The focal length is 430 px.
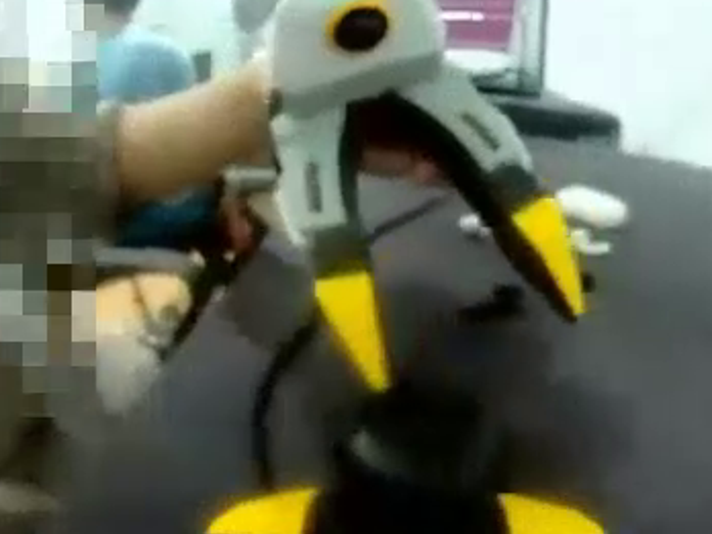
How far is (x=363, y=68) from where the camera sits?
167 millimetres

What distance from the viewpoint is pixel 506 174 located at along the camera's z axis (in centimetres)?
16.5

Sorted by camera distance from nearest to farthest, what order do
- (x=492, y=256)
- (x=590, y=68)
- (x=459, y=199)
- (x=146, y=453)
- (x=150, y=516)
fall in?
1. (x=150, y=516)
2. (x=146, y=453)
3. (x=492, y=256)
4. (x=459, y=199)
5. (x=590, y=68)

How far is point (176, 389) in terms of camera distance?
6.81 inches

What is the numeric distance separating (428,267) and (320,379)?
112 millimetres

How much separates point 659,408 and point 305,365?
0.505 feet

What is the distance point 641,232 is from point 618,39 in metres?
1.209

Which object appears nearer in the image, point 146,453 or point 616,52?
point 146,453

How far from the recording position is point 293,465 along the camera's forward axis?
13.6 cm

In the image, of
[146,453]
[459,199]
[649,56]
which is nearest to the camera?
[146,453]

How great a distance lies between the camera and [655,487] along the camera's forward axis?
0.106 metres

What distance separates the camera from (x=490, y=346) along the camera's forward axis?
0.609ft

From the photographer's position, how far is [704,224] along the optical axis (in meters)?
0.330

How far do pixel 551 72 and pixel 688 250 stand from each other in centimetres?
201.9

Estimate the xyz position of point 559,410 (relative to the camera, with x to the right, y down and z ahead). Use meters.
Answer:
(0.078, 0.055, 0.147)

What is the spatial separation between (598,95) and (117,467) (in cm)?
167.4

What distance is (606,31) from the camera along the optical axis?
1157 millimetres

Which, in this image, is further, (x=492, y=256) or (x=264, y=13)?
(x=492, y=256)

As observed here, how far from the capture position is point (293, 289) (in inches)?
9.58

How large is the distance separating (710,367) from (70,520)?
0.932 ft

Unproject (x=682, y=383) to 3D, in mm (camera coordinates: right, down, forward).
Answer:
(145, 51, 148)

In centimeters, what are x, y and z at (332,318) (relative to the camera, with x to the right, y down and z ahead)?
(-0.9, 1.9, 15.7)
